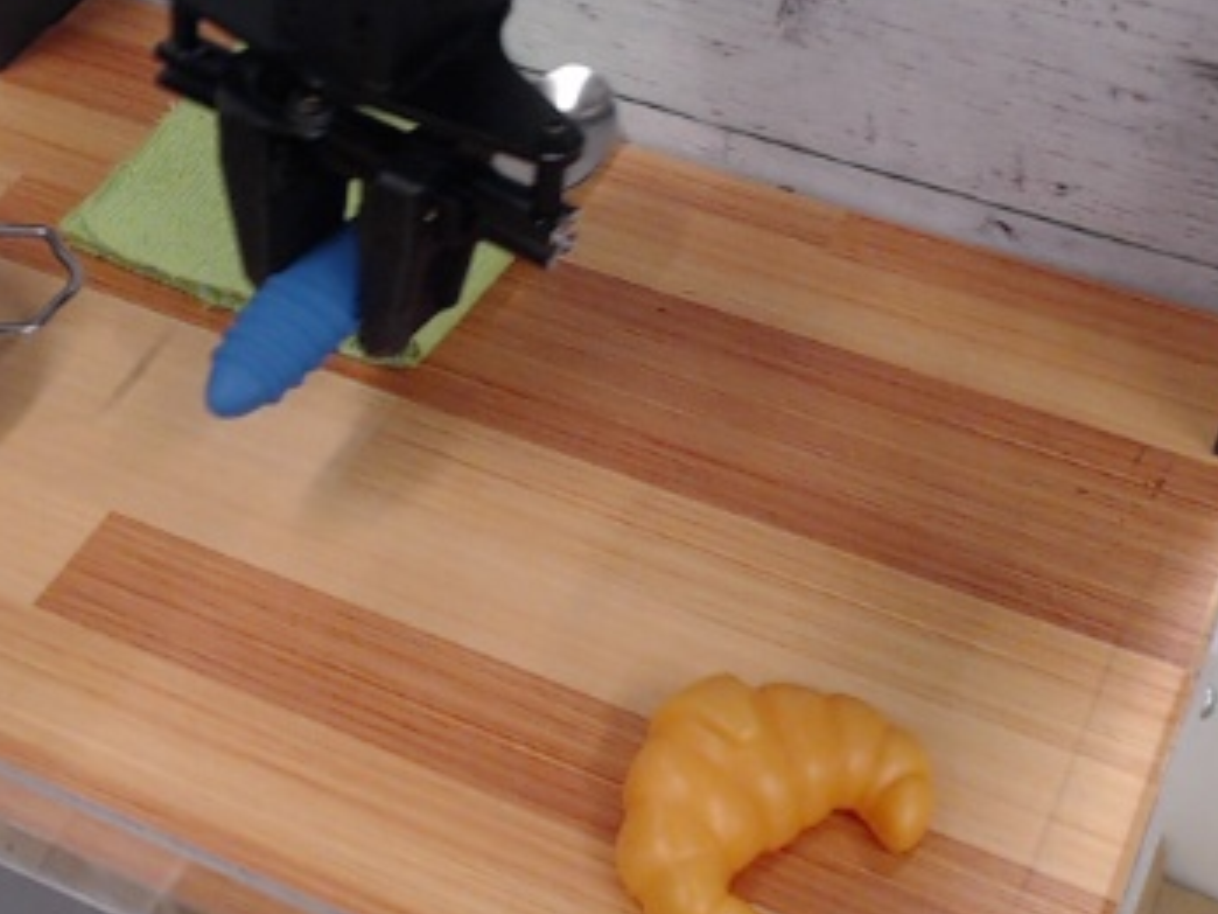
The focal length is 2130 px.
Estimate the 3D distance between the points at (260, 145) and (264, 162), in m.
0.004
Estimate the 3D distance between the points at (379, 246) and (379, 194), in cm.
1.3
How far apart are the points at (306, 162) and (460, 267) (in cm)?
4.0
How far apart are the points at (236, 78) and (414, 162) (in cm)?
4.6
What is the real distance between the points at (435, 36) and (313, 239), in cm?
6.8
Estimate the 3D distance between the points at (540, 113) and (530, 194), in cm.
1.6
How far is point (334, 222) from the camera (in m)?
0.47
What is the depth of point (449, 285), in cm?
46.2
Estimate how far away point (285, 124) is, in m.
0.44
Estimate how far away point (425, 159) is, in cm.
42.1
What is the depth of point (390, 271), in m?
0.43
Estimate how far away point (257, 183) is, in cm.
44.4
